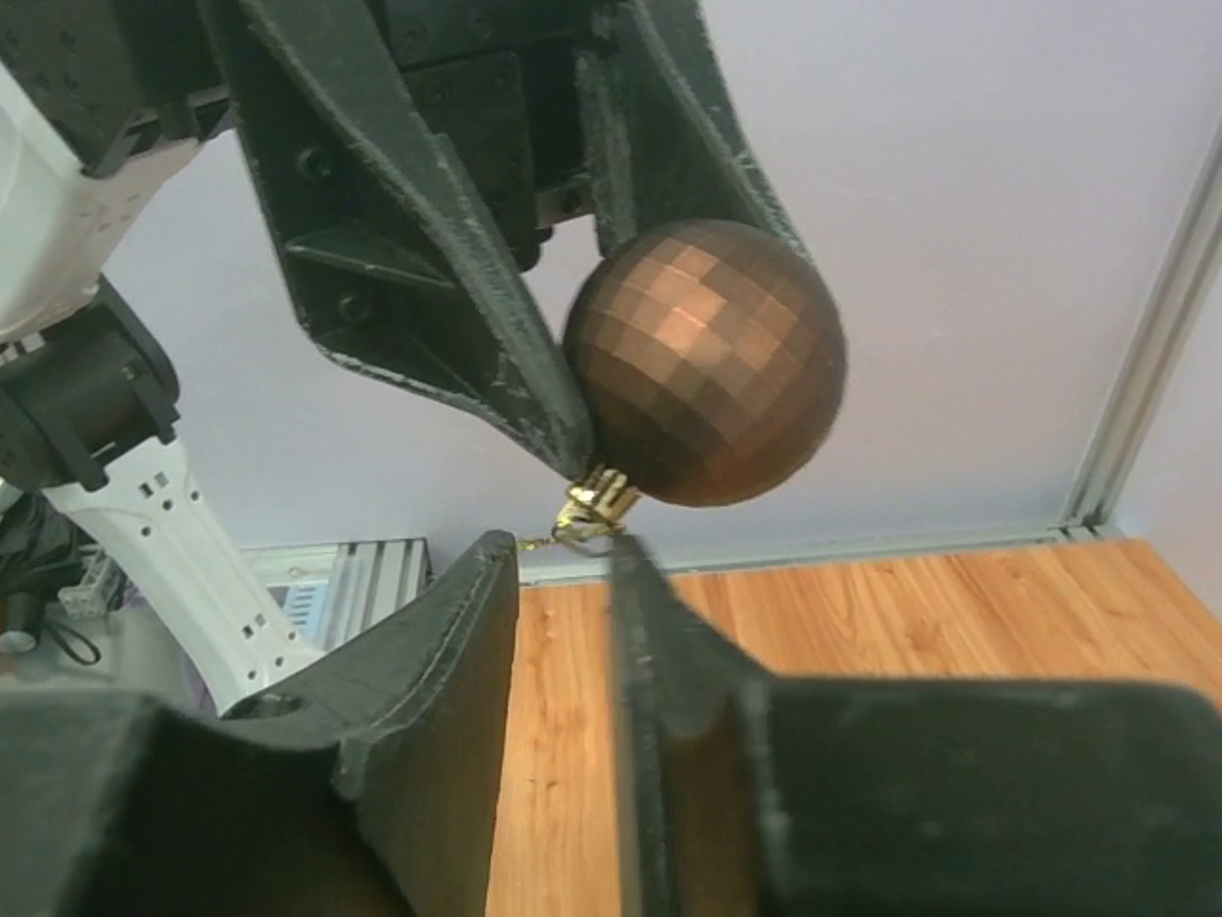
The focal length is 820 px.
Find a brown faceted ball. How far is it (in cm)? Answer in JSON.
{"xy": [701, 333], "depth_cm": 11.8}
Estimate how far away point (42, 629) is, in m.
0.762
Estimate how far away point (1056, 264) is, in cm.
73.5
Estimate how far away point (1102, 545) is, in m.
0.830
